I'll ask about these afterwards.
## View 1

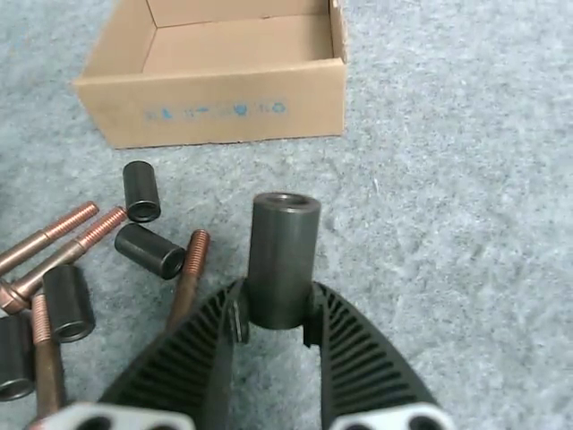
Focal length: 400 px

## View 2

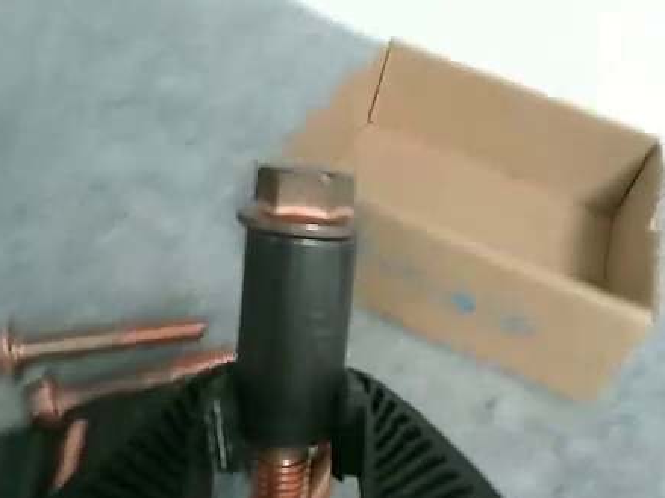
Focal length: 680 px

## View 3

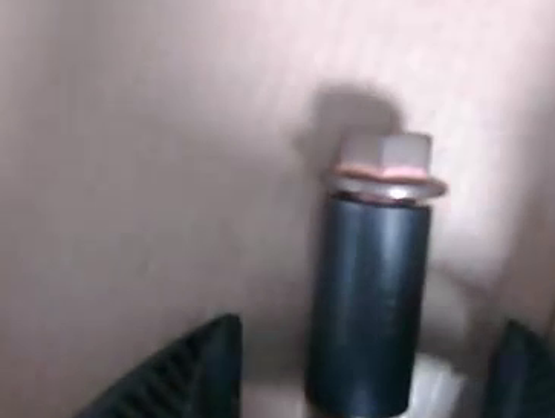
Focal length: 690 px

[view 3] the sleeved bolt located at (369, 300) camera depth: 0.117 metres
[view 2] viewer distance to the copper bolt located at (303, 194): 0.102 metres
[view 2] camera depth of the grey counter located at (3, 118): 0.329 metres
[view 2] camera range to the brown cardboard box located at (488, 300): 0.249 metres
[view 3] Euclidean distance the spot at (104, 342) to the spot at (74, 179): 0.031 metres
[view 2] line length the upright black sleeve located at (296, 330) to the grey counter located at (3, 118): 0.282 metres
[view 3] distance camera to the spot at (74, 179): 0.130 metres
